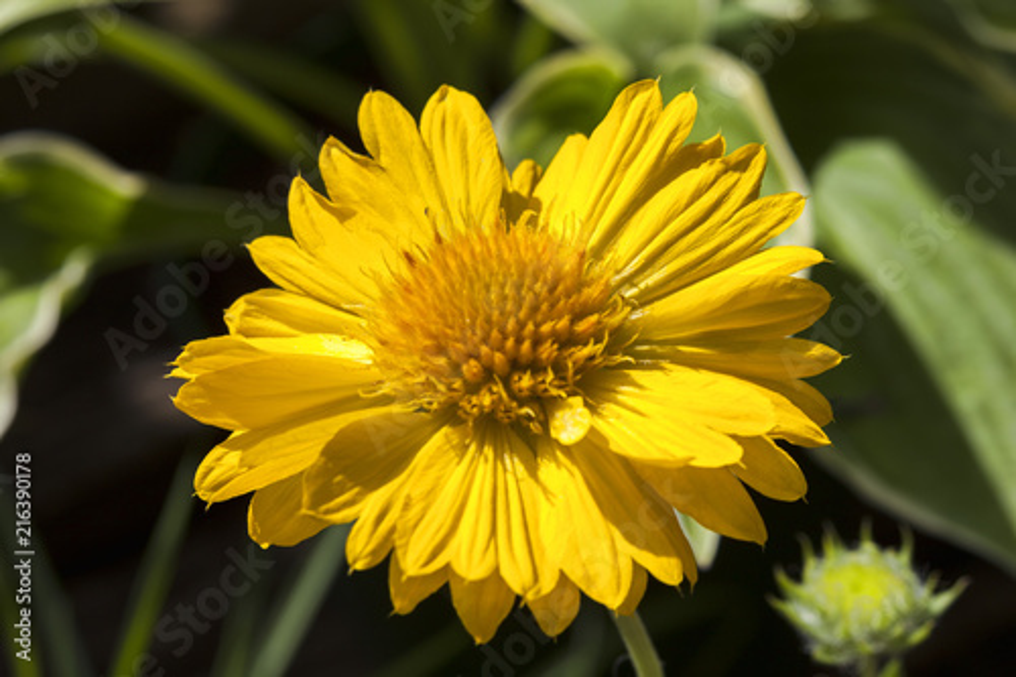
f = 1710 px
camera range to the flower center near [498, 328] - 21.2 cm.
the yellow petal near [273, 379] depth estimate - 19.7 cm.
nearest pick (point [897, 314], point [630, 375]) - Point [630, 375].
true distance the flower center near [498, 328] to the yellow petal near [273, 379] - 3.0 cm.
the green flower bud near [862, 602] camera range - 23.3 cm.
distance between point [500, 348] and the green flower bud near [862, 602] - 6.4 cm.
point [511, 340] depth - 20.8 cm.
